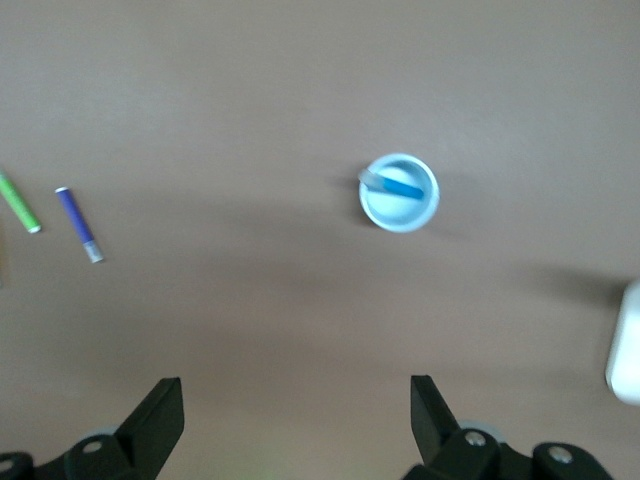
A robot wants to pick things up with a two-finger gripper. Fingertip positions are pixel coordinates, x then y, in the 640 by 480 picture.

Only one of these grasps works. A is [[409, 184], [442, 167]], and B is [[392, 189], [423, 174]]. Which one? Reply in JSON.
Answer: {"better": "A", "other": "too_narrow"}

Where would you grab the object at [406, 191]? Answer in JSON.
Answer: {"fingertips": [[357, 210], [429, 223]]}

